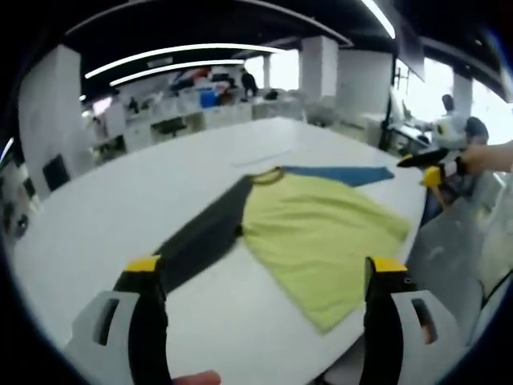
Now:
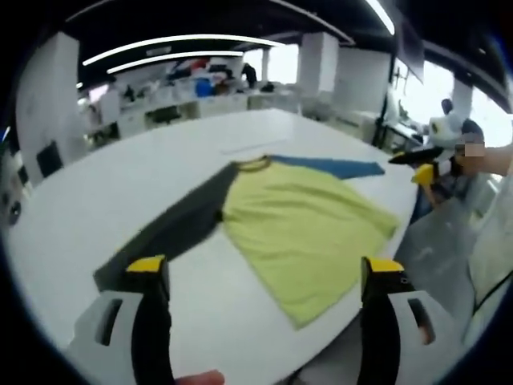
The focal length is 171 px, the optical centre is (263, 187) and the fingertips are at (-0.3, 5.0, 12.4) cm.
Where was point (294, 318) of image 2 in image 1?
[319, 324]
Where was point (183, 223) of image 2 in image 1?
[204, 238]
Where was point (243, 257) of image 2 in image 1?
[267, 271]
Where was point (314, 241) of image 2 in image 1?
[333, 250]
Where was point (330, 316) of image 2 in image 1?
[352, 320]
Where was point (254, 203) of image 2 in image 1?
[272, 216]
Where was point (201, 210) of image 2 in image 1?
[222, 224]
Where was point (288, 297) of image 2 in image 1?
[313, 305]
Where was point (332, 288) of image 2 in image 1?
[352, 293]
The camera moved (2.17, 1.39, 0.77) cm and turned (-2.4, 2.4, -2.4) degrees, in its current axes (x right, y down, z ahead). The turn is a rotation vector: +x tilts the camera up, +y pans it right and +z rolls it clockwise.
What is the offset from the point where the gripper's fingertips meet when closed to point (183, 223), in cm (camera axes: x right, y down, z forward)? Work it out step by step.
Match in image 1: (204, 238)
Lens distortion: too large to triangulate
Estimated depth ≈ 30.9 cm
Right of the camera ≈ -15.9 cm
Down from the camera ≈ 7.2 cm
From the fingertips = (right, down, depth) - fingertips = (-15.9, 7.2, 30.9) - (-0.3, 5.0, 12.4) = (-15.6, 2.2, 18.5) cm
If I closed now, would that point be between the fingertips? no
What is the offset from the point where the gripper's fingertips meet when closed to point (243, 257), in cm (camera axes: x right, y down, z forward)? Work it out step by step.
Match in image 1: (267, 271)
Lens distortion: too large to triangulate
Estimated depth ≈ 26.6 cm
Right of the camera ≈ -3.4 cm
Down from the camera ≈ 11.6 cm
From the fingertips = (right, down, depth) - fingertips = (-3.4, 11.6, 26.6) - (-0.3, 5.0, 12.4) = (-3.1, 6.6, 14.2) cm
If I closed now, would that point be between the fingertips? no
